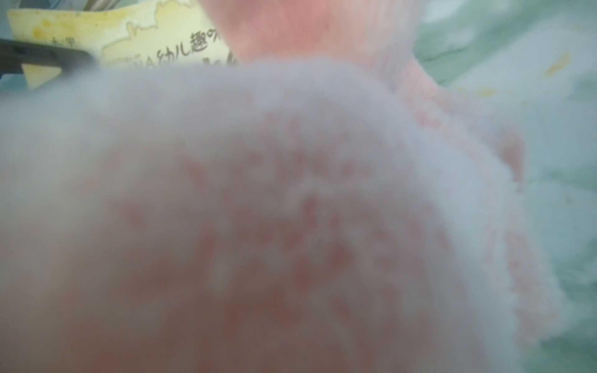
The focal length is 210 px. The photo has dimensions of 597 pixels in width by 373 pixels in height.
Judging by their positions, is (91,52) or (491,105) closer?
(491,105)

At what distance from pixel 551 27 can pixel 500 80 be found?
0.023 m

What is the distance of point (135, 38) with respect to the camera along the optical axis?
134mm

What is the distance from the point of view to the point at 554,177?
77 millimetres

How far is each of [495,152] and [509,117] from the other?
0.043 ft

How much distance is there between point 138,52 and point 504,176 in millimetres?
207

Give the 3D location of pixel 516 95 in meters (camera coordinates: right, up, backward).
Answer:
(0.081, 0.032, -0.081)

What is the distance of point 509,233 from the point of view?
0.078 m

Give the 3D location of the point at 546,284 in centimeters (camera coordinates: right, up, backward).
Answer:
(8.8, -3.5, -7.7)

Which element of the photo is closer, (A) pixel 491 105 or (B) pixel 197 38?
(A) pixel 491 105

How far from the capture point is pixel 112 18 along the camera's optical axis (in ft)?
0.447

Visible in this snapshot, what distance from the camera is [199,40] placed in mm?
126

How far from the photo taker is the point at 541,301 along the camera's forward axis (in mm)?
76

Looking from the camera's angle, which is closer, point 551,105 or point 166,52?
point 551,105

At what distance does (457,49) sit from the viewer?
3.41 inches

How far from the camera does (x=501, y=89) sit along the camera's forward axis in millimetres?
82

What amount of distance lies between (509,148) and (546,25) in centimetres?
4.4
